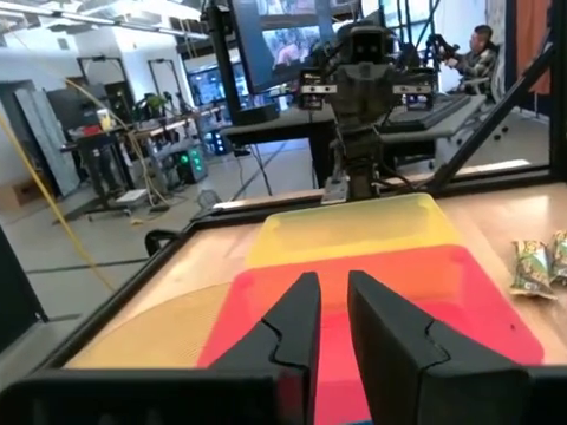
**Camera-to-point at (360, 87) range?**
1.6 feet.

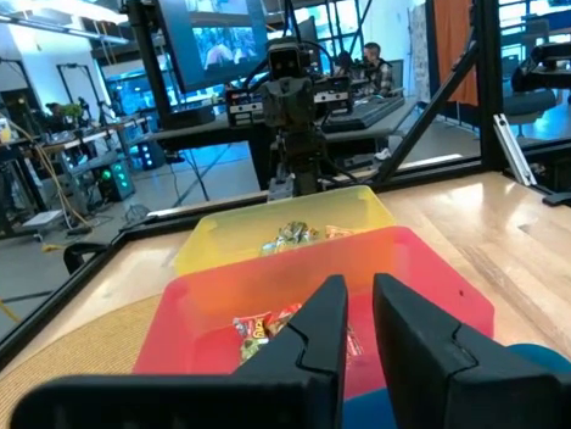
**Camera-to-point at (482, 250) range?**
1.5 feet.

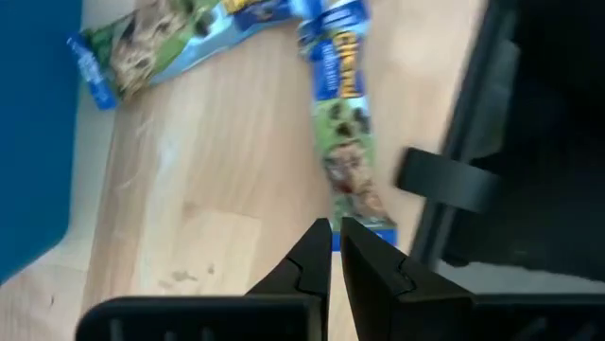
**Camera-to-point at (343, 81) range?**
0.5 feet.

